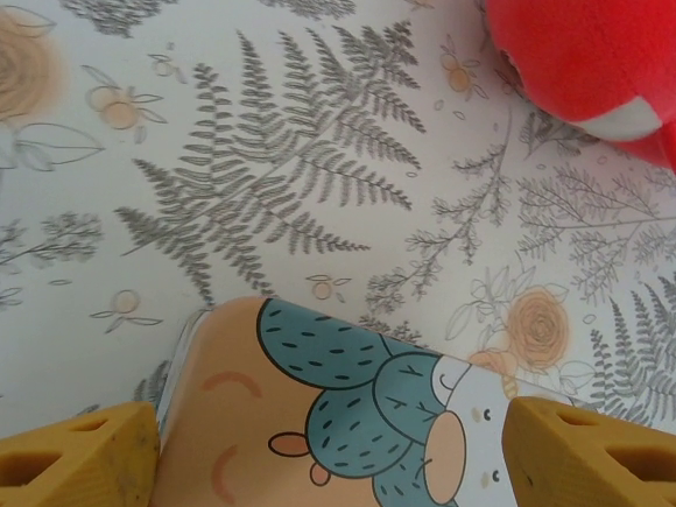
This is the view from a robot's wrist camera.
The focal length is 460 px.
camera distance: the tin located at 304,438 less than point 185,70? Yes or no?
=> Yes.
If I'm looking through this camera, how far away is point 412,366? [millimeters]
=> 122 mm.
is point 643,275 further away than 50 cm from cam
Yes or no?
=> No.
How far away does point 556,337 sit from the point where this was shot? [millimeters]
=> 235 mm.
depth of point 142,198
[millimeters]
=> 162 mm.
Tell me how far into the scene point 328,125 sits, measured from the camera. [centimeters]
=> 19 cm.
